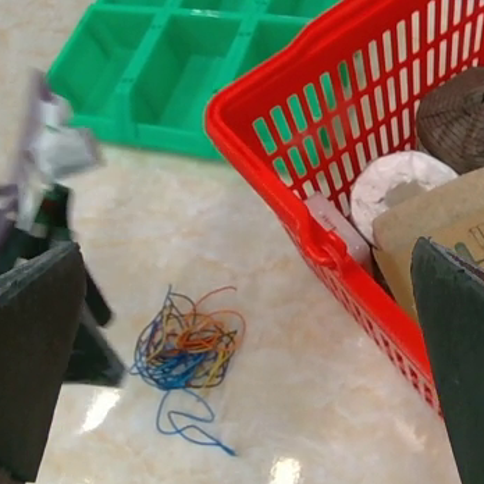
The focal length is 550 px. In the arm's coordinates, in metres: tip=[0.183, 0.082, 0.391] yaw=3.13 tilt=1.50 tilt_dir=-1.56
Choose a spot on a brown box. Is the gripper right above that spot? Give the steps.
Brown box: pixel (468, 214)
Spot straight below the gripper: (341, 461)
Offset right in the image ≈ 0.110 m
Offset up in the image ≈ 0.132 m
Image right, in the arm's axes = (cos(yaw), sin(yaw)) = (cos(3.13), sin(3.13)) = (-1.000, 0.012)
Image up, in the arm's axes = (-sin(yaw), cos(yaw)) = (-0.012, -1.000)
Move = offset right * image right + offset up * image up = 0.110 * (-1.000, 0.012) + 0.132 * (-0.012, -1.000) = (-0.112, -0.131) m
New position = tip + move = (0.183, 0.082) + (-0.112, -0.131) = (0.071, -0.049) m
Distance to move = sqrt((-0.112)^2 + (-0.131)^2) = 0.172 m
Lined up (within 0.02 m)? 0.172 >= 0.02, so no
